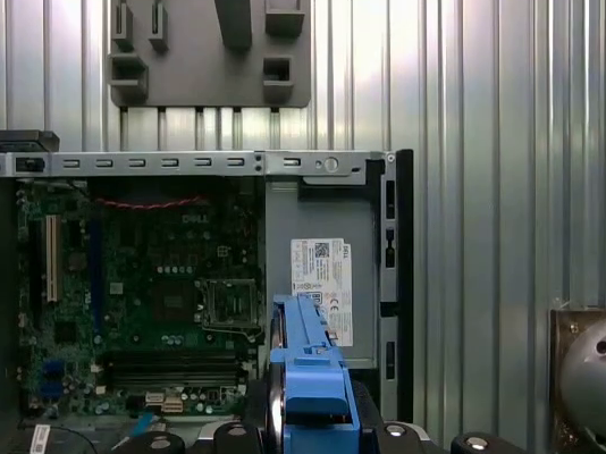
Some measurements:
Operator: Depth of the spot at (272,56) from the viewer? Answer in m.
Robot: 0.428 metres
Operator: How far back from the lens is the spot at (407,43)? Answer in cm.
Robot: 48.7 centimetres
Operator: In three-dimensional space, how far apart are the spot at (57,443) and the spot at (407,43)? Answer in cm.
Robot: 54.6 centimetres
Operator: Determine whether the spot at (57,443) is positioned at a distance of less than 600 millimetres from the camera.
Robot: yes
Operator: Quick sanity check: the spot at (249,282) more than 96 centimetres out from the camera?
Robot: no
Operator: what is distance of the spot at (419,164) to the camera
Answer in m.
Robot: 0.490 metres
